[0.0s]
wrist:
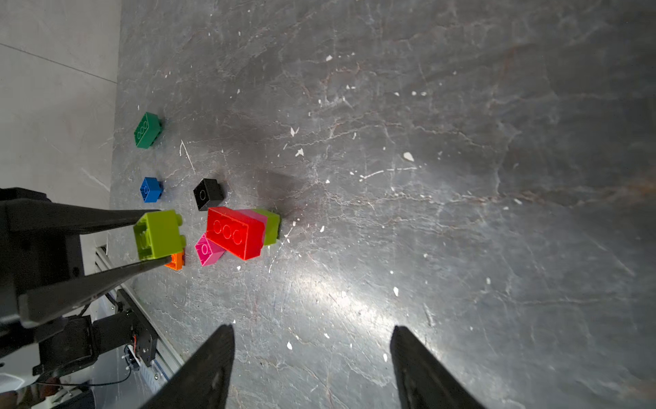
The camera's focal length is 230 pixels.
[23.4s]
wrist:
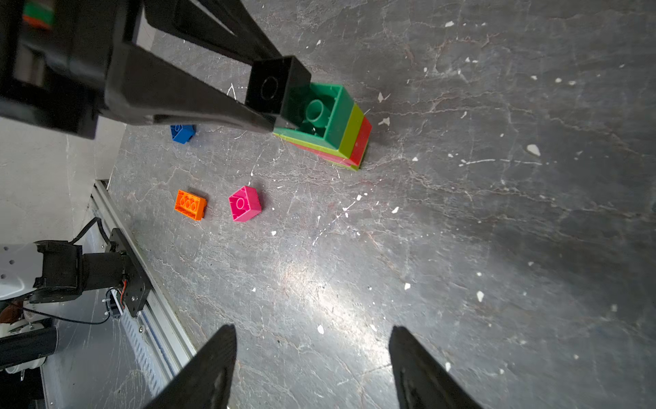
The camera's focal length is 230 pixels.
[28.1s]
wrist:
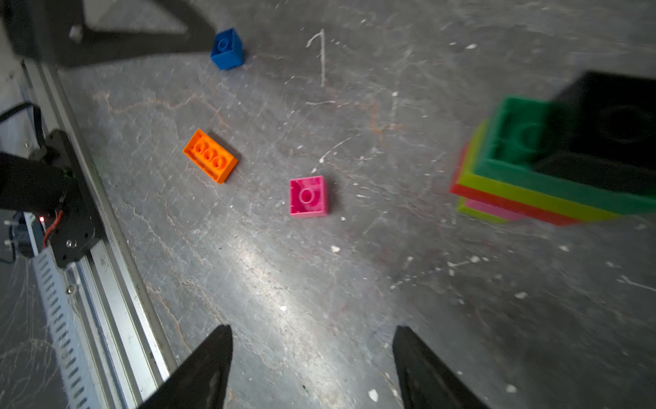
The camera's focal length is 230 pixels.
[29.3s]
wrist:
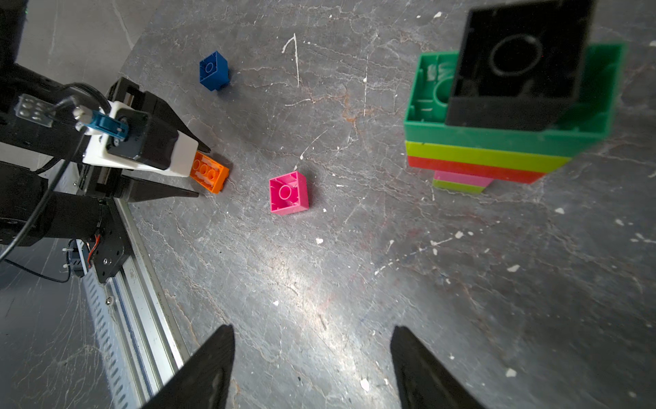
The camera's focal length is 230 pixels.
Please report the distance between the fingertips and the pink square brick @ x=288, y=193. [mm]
145 millimeters.
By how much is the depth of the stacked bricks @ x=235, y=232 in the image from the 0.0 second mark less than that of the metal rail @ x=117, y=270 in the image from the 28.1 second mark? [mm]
54 millimeters.
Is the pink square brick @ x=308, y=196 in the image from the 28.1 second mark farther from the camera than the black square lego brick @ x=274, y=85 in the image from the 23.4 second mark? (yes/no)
Yes.
